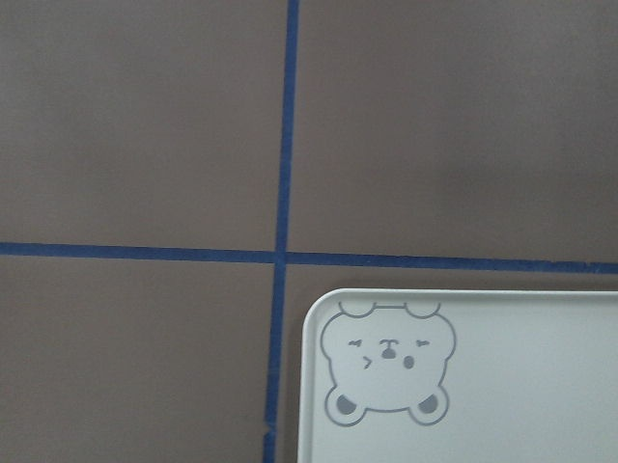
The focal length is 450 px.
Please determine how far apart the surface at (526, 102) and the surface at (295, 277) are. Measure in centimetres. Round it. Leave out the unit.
26

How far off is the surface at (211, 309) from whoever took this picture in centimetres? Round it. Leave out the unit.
37

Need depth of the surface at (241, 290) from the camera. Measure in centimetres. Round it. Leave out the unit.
37

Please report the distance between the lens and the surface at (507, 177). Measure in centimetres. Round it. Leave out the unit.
39

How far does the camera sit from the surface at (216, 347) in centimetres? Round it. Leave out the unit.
36

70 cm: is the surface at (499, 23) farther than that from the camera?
no

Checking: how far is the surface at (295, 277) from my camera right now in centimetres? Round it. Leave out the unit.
37

